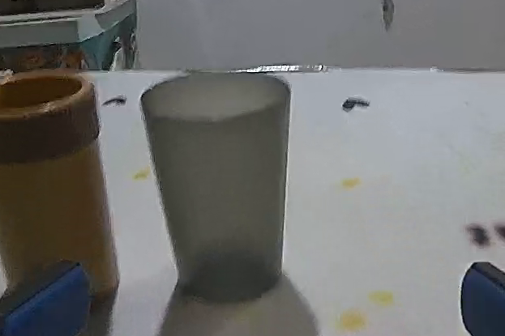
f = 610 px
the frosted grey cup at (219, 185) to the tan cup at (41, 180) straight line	87 mm.
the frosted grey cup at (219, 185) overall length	124 mm.
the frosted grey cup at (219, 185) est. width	66 mm.
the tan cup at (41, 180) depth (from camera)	278 mm.
